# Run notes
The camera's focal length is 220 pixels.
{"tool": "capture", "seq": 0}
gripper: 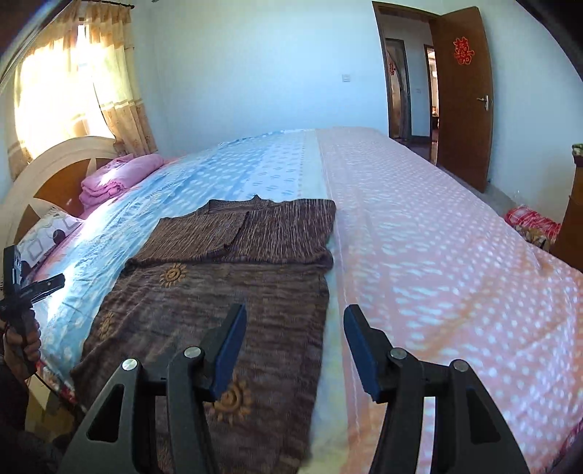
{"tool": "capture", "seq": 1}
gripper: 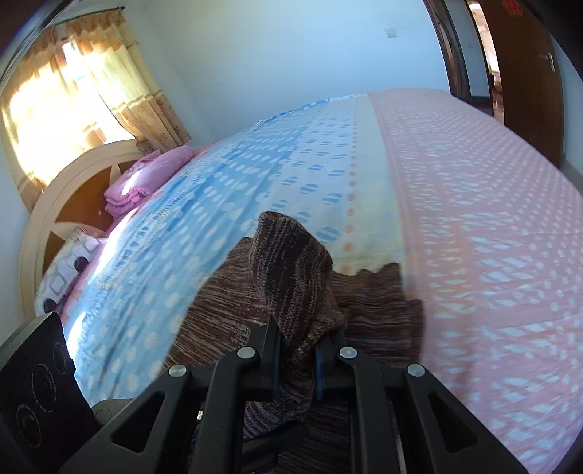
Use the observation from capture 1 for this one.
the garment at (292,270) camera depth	98 mm.
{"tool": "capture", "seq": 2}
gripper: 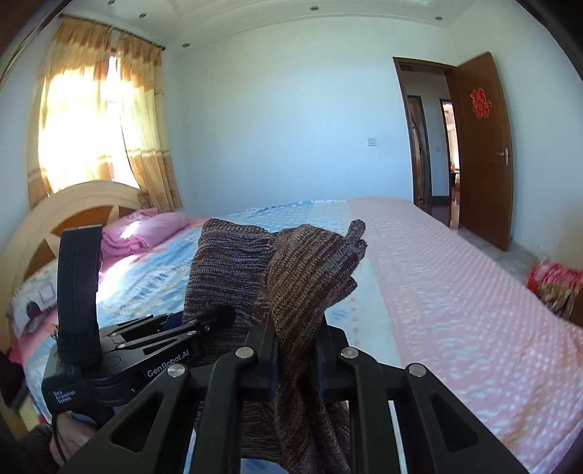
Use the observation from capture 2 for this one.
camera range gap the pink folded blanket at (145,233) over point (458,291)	717 mm.
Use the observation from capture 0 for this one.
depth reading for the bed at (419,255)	283 mm.
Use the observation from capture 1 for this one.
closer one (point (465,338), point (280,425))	Point (280,425).
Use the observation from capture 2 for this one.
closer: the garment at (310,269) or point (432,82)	The garment at (310,269).
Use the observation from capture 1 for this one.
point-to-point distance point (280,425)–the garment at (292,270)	73 mm.
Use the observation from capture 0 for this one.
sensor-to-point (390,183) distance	481 mm.
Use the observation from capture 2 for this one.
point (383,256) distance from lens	604 mm.
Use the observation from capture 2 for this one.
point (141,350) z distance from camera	98 mm.
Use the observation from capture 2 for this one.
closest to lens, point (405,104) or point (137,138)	Point (137,138).
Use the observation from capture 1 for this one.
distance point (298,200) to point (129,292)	403 mm.
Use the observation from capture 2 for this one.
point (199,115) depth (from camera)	2123 mm.
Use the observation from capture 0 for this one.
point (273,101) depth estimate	1951 mm.
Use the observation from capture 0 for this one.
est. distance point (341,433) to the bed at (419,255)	248 mm.
